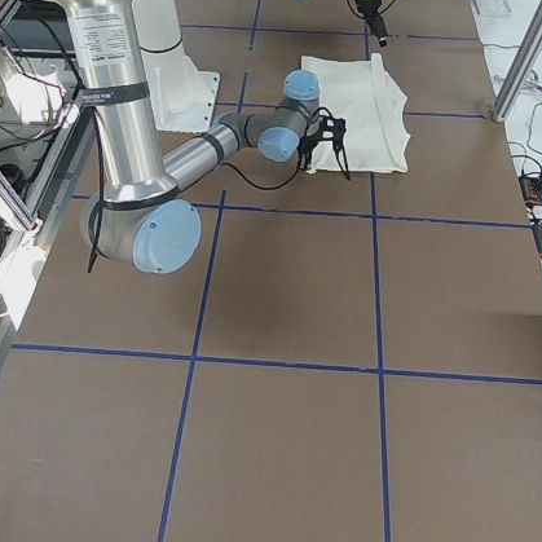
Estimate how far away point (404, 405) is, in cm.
96.2
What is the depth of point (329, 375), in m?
0.997
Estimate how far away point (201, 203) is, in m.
1.257
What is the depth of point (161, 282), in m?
1.120
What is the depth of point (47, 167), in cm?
227.5
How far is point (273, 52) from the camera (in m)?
1.629
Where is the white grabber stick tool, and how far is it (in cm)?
(532, 79), 166.6 cm
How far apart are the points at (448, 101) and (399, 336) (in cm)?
81.4
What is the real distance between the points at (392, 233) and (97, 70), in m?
0.808
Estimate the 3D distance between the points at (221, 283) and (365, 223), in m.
0.396
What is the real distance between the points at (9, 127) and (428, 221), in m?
2.205
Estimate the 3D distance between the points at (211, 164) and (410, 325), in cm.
55.9
